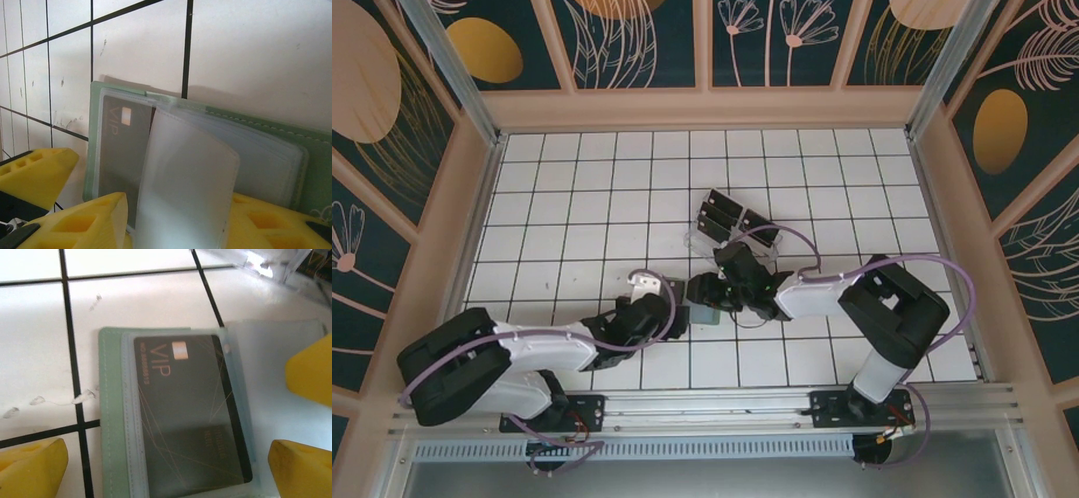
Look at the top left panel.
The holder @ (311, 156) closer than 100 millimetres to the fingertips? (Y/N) Y
